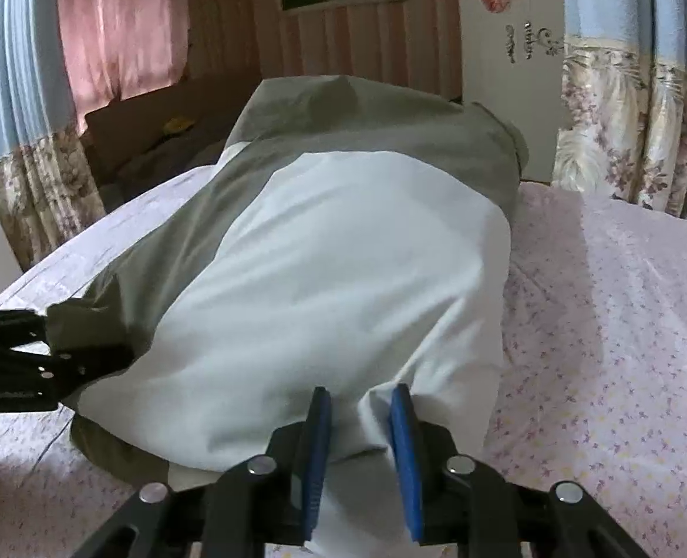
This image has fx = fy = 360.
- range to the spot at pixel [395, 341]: 122 mm
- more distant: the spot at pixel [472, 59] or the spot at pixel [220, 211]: The spot at pixel [472, 59]
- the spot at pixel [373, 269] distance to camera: 145 mm
